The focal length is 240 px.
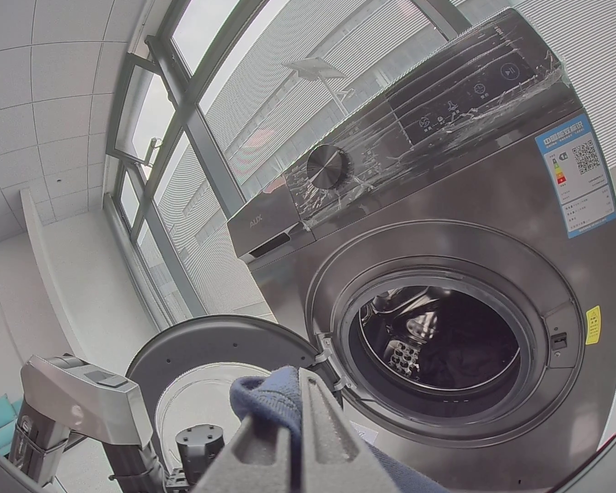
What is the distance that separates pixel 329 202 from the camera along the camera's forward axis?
322 millimetres

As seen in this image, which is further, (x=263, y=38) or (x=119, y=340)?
(x=119, y=340)

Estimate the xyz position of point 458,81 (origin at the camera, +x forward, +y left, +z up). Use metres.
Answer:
(0.187, -0.155, 0.165)

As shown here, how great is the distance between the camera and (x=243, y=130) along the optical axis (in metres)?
1.387

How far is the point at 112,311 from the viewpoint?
2.787 m

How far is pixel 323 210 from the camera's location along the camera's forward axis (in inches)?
13.16

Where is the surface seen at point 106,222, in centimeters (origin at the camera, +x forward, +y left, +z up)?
(318.0, 337.5, 41.0)

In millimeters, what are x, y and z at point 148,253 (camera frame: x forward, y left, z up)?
(3081, 2358, -105)

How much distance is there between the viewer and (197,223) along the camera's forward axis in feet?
6.616

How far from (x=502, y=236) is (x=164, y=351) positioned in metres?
0.527

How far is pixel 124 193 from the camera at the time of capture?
302.7cm

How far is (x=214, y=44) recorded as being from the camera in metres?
1.203

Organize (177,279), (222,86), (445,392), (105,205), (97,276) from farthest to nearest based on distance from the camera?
(105,205), (97,276), (177,279), (222,86), (445,392)

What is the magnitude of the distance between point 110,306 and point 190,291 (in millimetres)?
1695

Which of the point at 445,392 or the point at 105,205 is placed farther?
the point at 105,205

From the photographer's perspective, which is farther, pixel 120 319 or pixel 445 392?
pixel 120 319

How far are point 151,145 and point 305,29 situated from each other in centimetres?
177.9

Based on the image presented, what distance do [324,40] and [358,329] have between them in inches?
49.68

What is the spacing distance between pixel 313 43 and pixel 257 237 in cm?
113.4

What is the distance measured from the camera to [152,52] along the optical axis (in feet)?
4.634

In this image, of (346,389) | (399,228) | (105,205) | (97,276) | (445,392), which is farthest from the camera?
(105,205)

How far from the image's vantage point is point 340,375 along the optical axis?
18.24 inches

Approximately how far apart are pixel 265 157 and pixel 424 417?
1.399m
